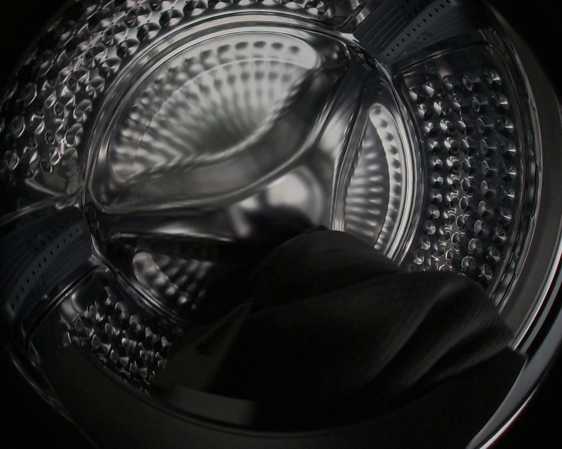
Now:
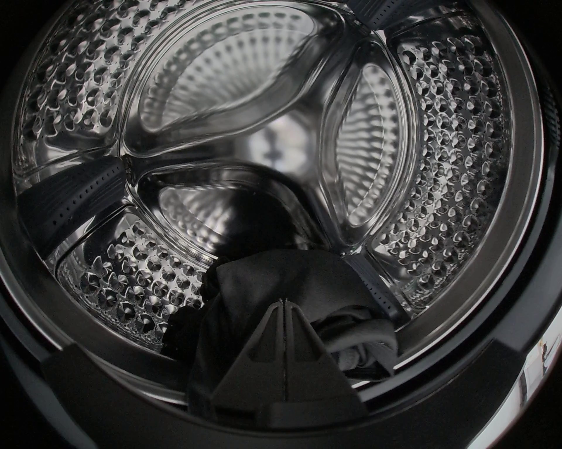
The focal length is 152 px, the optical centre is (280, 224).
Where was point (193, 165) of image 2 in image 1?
[170, 227]
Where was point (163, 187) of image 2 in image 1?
[135, 251]
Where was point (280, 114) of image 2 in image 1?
[283, 172]
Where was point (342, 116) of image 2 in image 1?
[350, 169]
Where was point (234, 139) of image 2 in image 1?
[221, 199]
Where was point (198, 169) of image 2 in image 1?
[176, 232]
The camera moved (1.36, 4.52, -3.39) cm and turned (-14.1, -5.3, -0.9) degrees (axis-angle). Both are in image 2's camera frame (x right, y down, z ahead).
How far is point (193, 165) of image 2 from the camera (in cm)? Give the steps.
In image 1: (170, 227)
Lens distortion: too large to triangulate
Estimated depth: about 18.1 cm
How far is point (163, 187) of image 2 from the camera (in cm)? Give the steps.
In image 1: (135, 251)
Lens distortion: too large to triangulate
Estimated depth: about 19.4 cm
